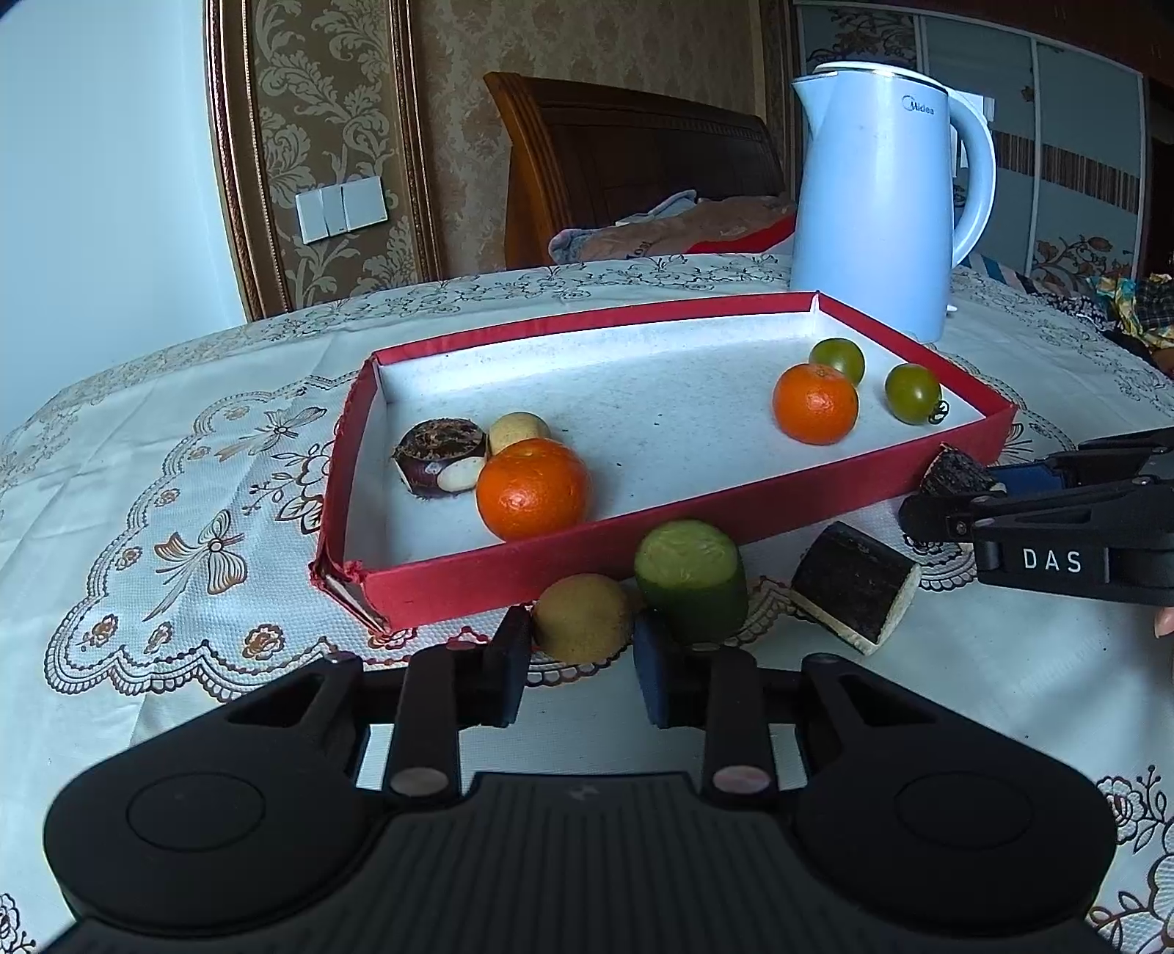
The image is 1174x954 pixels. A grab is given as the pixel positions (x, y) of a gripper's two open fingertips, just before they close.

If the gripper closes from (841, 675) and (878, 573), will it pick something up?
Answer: Yes

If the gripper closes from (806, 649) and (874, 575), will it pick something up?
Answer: Yes

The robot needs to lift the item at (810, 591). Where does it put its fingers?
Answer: [[765, 563], [938, 633]]

